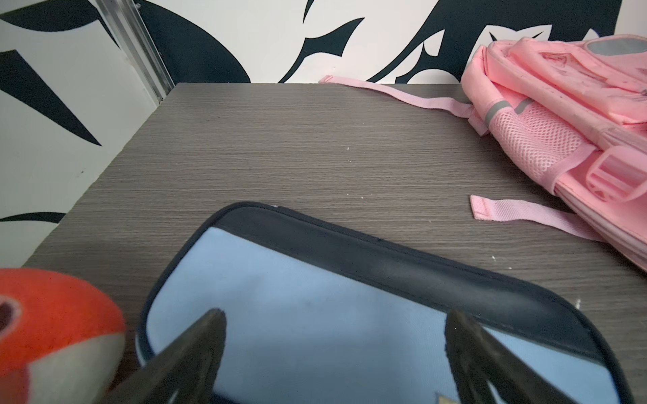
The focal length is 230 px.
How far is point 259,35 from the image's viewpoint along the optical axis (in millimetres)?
361

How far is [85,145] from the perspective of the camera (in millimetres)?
301

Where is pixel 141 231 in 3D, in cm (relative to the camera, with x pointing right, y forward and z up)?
(-16.2, 21.1, -2.4)

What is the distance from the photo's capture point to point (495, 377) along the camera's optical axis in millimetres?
66

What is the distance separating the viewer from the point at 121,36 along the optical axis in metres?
0.340

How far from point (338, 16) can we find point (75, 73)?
14.01 inches

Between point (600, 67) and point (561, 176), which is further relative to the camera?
point (600, 67)

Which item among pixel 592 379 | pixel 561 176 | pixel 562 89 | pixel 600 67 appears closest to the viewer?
pixel 592 379

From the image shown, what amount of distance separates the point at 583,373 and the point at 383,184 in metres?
0.172

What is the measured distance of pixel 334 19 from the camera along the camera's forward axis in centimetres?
34.3

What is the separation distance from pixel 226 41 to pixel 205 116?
0.451 ft

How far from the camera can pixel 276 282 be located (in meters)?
0.133

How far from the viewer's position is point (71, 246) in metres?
0.203

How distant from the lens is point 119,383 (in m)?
0.144

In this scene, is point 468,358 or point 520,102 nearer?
point 468,358

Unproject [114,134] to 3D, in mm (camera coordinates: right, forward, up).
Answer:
(-303, 339, 92)

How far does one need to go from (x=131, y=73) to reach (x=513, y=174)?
543mm

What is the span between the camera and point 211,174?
0.255m

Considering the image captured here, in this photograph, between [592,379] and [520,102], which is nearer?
[592,379]

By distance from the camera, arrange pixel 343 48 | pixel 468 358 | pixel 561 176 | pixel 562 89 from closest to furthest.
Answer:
pixel 468 358, pixel 561 176, pixel 562 89, pixel 343 48

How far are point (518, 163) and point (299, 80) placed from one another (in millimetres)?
351

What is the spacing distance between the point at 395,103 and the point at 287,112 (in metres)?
0.164

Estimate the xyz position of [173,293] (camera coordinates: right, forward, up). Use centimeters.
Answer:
(-8.2, 12.9, -4.6)
